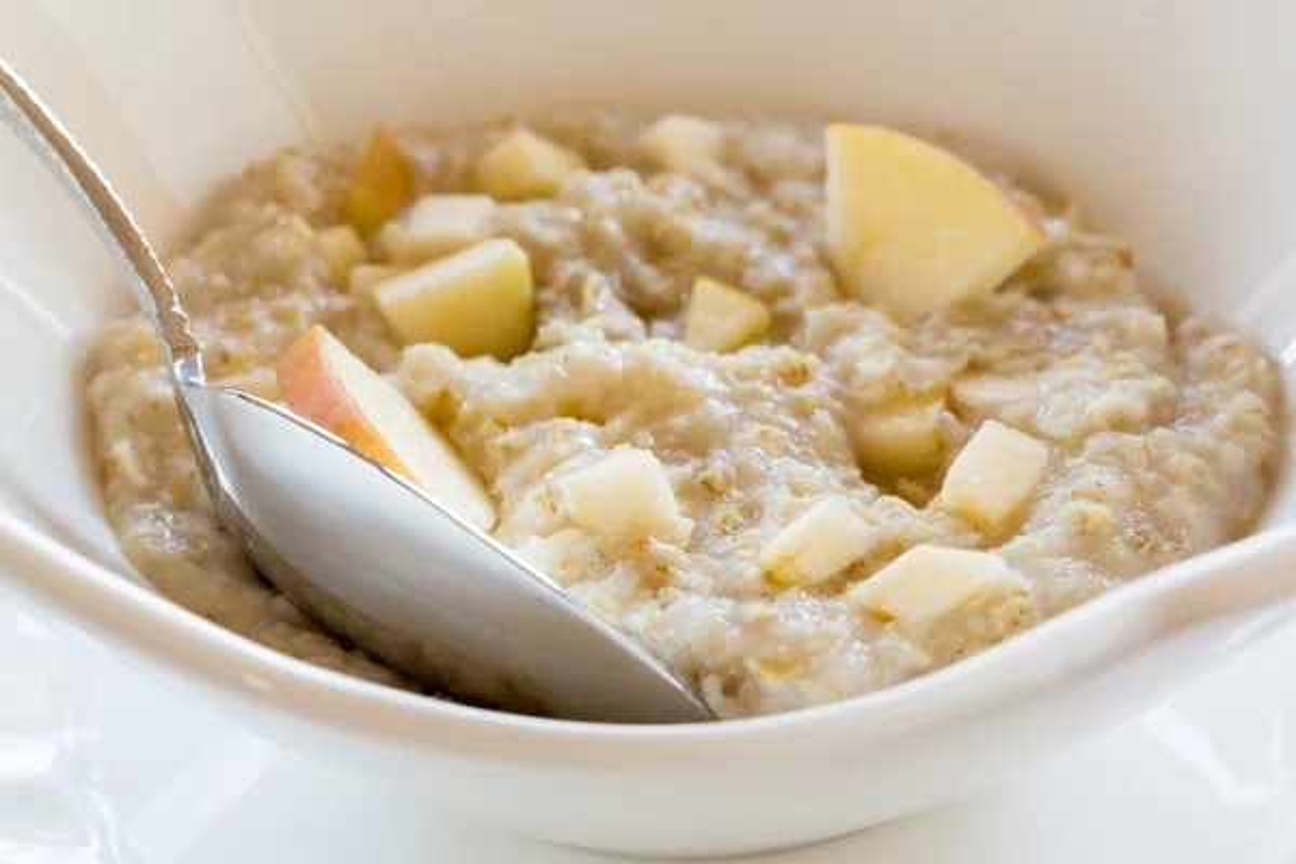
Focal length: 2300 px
- estimated depth of the diced apple piece seen at (919, 223) (centimetres): 27.7
- the apple slice seen at (379, 422) camera range (centimetres): 24.4
- closest between pixel (1109, 87) and pixel (320, 599): pixel (320, 599)
- deeper object, pixel (895, 193) vs pixel (1011, 491): pixel (895, 193)
- the oatmeal z-depth (centimetres): 24.9
- d(the apple slice seen at (379, 422), the diced apple piece seen at (919, 223)) (centimetres): 7.3
